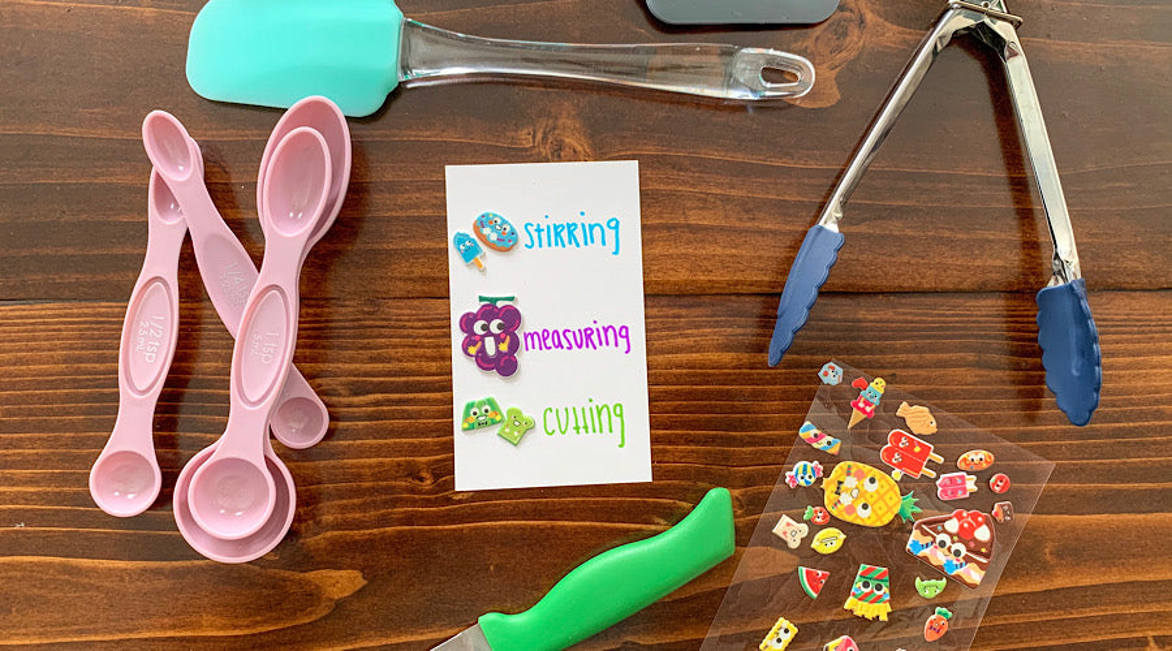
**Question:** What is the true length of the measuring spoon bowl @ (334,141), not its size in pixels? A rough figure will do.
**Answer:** 55 millimetres

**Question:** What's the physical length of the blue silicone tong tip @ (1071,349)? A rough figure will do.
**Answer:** 56 millimetres

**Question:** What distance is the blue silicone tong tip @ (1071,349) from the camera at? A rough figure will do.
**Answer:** 359 millimetres

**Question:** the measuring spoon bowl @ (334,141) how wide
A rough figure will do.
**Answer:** 35 millimetres

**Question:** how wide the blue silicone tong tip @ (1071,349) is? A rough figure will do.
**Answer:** 22 millimetres

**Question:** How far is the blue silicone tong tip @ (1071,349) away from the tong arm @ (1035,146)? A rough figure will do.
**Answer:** 81 millimetres

